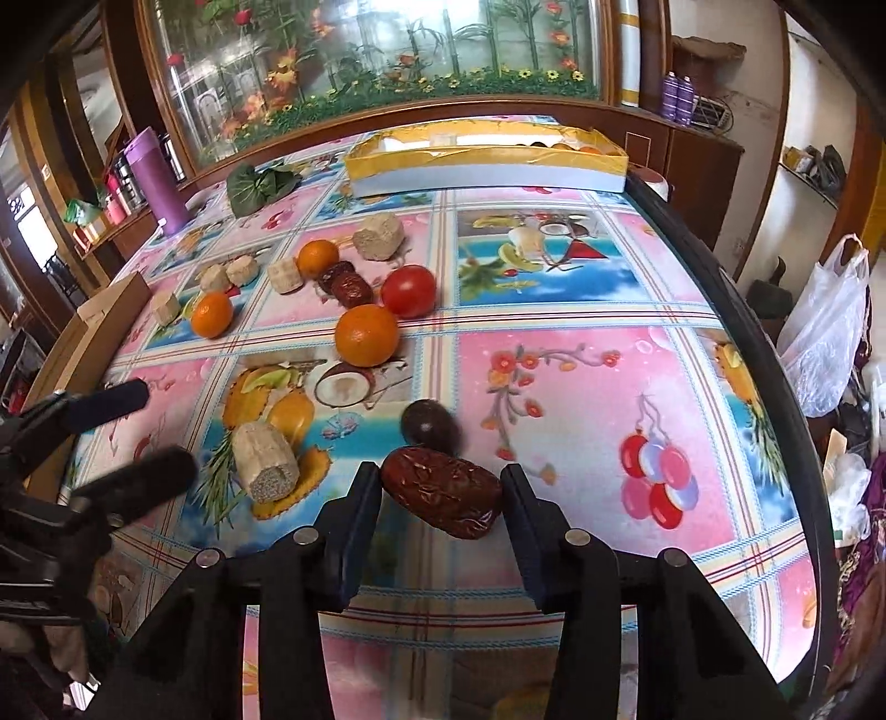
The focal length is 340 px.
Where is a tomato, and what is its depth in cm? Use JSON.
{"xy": [410, 288], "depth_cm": 17.8}
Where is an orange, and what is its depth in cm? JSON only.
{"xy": [367, 333], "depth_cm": 16.2}
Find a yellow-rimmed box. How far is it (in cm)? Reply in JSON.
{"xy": [447, 153], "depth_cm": 26.5}
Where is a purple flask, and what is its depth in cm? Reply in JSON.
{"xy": [176, 213], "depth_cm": 42.6}
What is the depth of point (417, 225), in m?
0.261
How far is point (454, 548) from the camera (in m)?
0.116
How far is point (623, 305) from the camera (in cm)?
18.1
